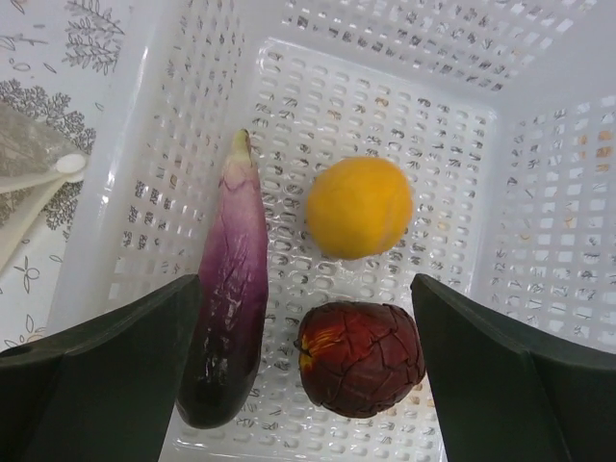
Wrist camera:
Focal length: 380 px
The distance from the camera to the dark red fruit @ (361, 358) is 0.187 m.
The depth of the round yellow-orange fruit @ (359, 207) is 0.203 m.
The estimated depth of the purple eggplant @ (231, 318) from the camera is 0.190 m.
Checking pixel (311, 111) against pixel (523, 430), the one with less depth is pixel (523, 430).
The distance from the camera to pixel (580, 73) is 0.211 m.
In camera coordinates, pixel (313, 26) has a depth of 0.246 m.
